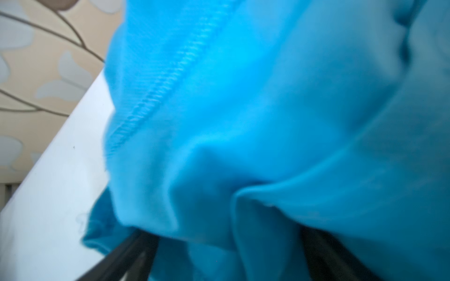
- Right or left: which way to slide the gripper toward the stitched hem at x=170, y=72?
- left
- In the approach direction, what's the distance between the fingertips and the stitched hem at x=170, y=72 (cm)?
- 1.1 centimetres
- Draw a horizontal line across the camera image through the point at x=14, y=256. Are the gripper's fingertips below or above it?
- above
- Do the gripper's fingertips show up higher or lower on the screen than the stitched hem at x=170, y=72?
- lower
